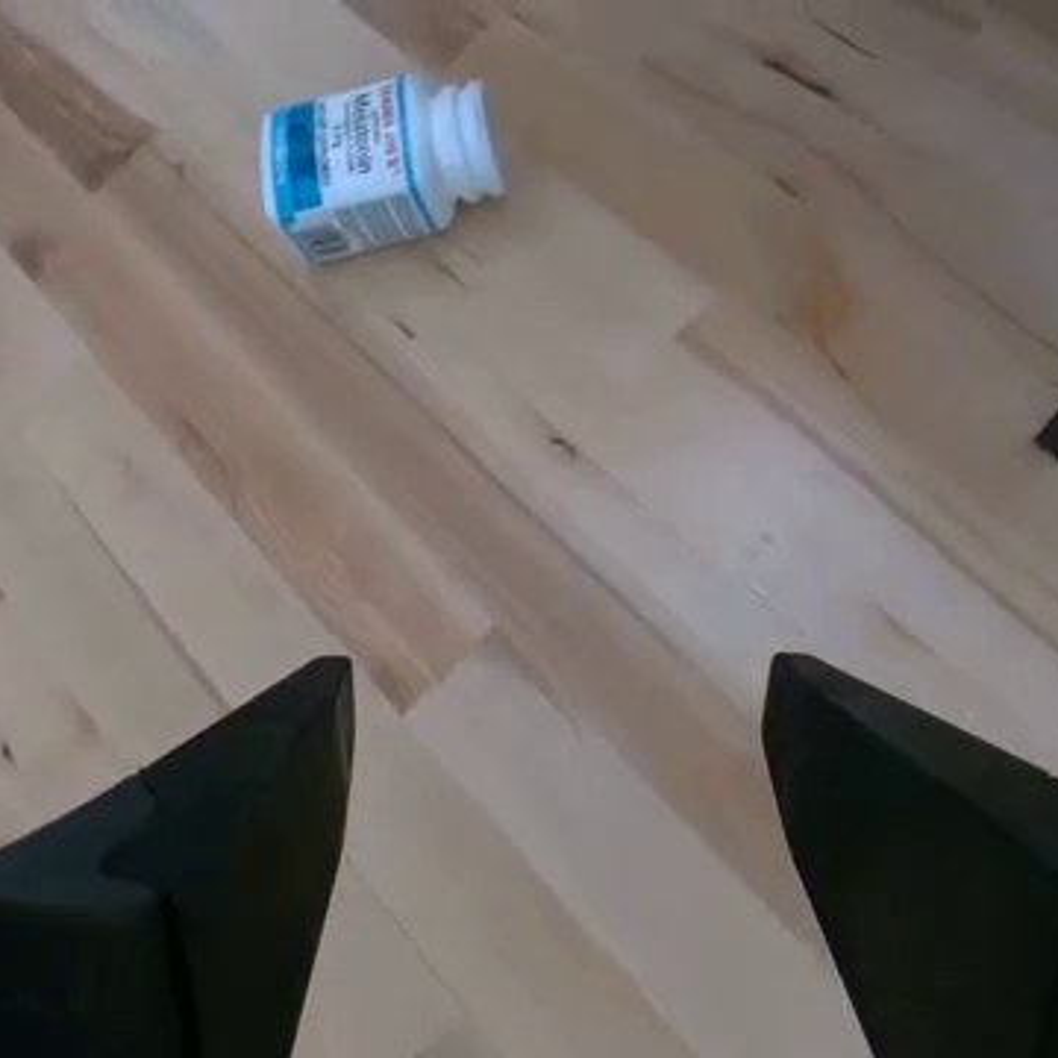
**How far from the camera would you say the fallen bottle is? Tell me briefly.**
Depth: 13.0 inches.

**How wide does the fallen bottle measure? Tell me briefly.**
I'd estimate 2.1 inches.

**Looking at this picture, how long is the fallen bottle? Tell me briefly.**
3.3 inches.

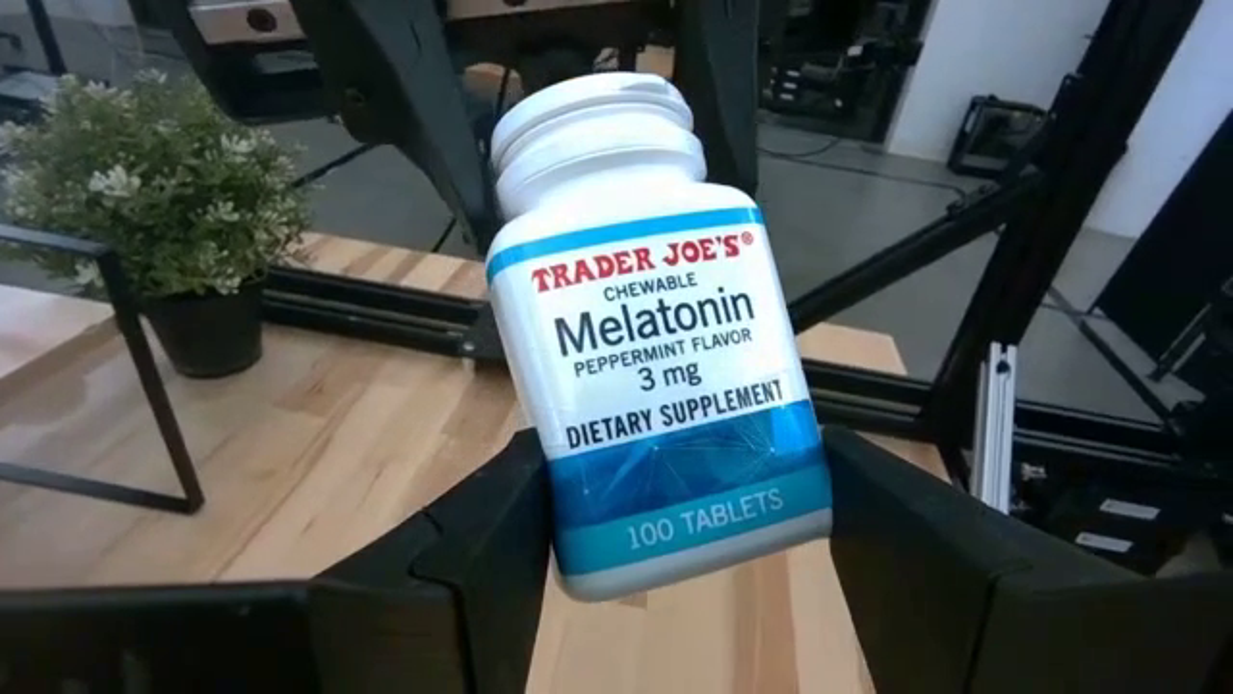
**How far from the camera would you say the white melatonin bottle is? Tell me briefly.**
Depth: 3.8 inches.

**How wide does the white melatonin bottle measure? Tell me briefly.**
I'd estimate 1.8 inches.

**Looking at this picture, how long is the white melatonin bottle? Tell me briefly.**
3.3 inches.

